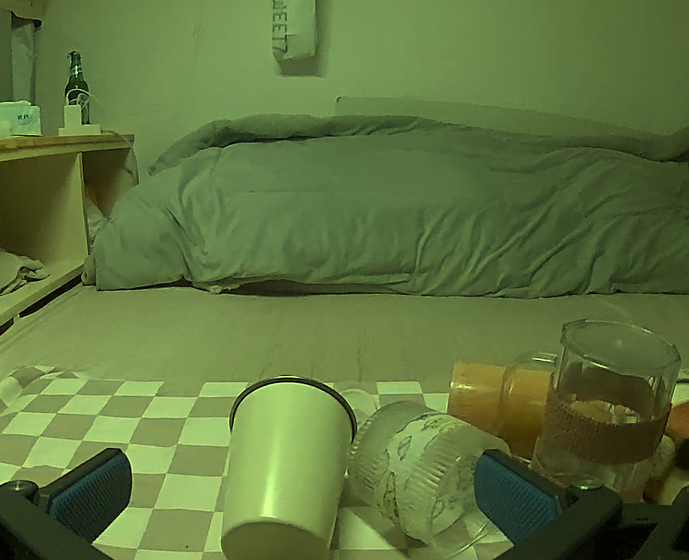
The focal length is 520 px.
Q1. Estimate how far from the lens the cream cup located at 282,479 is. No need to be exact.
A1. Approximately 249 millimeters

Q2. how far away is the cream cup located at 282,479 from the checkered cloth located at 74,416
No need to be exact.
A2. Approximately 239 millimeters

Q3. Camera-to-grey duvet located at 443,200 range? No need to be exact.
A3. Approximately 1064 millimeters

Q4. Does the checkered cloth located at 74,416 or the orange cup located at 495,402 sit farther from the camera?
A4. The checkered cloth

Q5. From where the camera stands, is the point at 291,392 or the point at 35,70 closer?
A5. The point at 291,392

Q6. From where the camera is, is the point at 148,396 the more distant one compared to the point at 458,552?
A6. Yes

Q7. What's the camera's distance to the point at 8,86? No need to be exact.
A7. Approximately 1084 millimeters

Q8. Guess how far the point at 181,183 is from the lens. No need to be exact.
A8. Approximately 1025 millimeters

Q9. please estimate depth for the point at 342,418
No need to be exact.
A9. Approximately 309 millimeters

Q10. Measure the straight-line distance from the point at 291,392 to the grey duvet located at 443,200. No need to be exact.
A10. Approximately 829 millimeters

